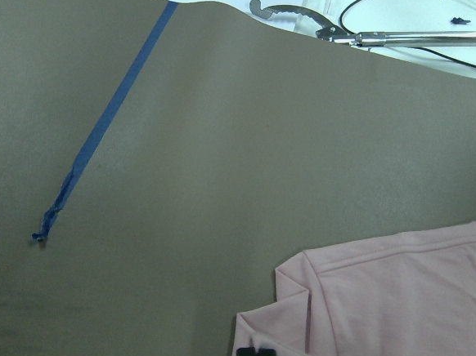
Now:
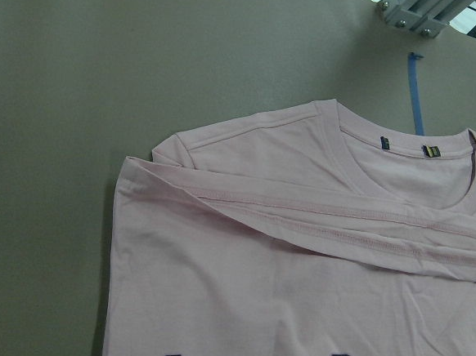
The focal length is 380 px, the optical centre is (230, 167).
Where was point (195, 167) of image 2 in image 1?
[324, 295]
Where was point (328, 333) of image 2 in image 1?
out of view
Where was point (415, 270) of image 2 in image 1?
out of view
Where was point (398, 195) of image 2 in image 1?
out of view
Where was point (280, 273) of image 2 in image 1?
out of view
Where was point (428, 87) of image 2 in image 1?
out of view
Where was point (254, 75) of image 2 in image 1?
[398, 186]
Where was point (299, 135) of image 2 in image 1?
[457, 264]
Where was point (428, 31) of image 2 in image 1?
out of view
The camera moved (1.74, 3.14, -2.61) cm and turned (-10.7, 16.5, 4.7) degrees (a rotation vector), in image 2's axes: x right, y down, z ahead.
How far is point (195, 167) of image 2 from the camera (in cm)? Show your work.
In image 1: (324, 295)
Lens distortion: small
Without the rotation = (324, 295) rotated by (10.7, -16.5, -4.7) degrees = (218, 214)
Disparity in y = 214 − 167 = 47 px
Pixels from centre = 214 − 167 = 47 px
Depth = (focal length × move down − pixels from centre × move ahead) ÷ disparity = (380 × 3.14 − 47 × (-2.61)) ÷ 47 = (1193.2 − (-122.67)) ÷ 47 = 1315.87 ÷ 47 = 28.0 cm
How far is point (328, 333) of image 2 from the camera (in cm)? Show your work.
In image 1: out of view, so can't triangulate
Depth ≈ 26.9 cm
